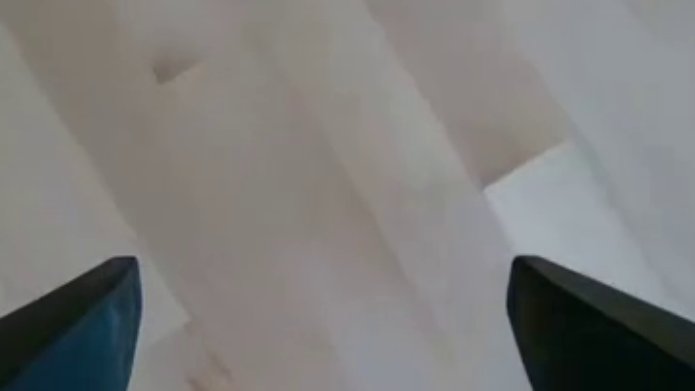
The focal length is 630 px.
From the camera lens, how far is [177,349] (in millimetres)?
289

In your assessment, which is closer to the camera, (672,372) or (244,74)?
(672,372)

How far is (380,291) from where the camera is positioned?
0.953 feet

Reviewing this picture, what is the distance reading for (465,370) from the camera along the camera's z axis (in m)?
0.295

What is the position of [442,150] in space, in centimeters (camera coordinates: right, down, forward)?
(4.1, -2.0, 28.6)

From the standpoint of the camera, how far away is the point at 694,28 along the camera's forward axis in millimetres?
285

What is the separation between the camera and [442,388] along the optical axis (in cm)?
29.5

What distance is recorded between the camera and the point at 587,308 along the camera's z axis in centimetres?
9.1

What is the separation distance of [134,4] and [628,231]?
24.2 centimetres

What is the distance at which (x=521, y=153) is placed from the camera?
288mm

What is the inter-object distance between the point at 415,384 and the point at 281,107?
0.140 metres

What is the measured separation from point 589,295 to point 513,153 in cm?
20.2

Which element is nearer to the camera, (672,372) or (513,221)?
(672,372)

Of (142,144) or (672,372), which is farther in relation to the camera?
(142,144)

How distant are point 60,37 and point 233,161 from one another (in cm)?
9.9

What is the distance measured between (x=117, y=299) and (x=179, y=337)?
8.45 inches

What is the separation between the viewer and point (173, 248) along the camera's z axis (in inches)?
11.23

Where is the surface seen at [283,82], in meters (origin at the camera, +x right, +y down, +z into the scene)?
(-0.029, -0.051, 0.281)

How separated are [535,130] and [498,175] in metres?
0.025

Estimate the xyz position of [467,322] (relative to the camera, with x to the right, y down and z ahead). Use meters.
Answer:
(0.053, 0.057, 0.293)

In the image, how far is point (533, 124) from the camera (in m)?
0.287
